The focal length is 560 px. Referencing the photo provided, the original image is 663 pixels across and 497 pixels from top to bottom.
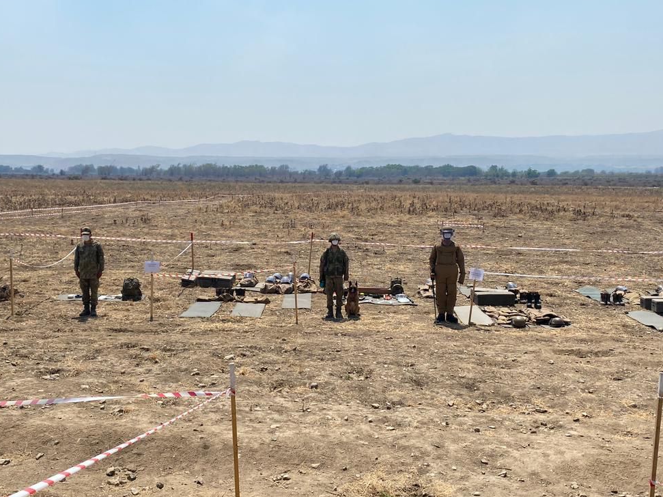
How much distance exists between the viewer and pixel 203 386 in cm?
802

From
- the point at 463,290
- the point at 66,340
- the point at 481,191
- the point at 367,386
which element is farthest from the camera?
the point at 481,191

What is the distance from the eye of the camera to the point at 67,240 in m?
22.7

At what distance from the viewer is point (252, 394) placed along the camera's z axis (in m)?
7.77

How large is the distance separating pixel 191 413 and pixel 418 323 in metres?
6.02

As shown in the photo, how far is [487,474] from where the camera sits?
583 centimetres

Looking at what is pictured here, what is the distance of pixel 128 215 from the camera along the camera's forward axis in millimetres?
33912

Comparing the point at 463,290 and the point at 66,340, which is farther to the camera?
the point at 463,290

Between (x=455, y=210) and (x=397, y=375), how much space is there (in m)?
31.4

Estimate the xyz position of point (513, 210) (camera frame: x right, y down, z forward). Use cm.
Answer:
(1247, -260, 3911)

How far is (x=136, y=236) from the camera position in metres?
24.5

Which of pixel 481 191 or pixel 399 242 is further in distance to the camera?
pixel 481 191

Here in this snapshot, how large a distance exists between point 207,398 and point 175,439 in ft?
4.00

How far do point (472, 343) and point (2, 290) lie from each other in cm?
1083

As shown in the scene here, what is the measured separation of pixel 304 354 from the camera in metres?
9.50

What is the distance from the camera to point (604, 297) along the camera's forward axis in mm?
13634

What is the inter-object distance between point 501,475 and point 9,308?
36.3ft

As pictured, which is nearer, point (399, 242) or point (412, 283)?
point (412, 283)

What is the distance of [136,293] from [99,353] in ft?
13.4

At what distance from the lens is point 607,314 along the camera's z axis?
12.8 m

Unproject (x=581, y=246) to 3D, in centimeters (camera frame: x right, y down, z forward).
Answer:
(1010, -6, 2310)

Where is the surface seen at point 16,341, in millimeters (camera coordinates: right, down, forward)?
(-5688, 1681, 9865)

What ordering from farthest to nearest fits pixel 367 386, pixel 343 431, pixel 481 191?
pixel 481 191
pixel 367 386
pixel 343 431
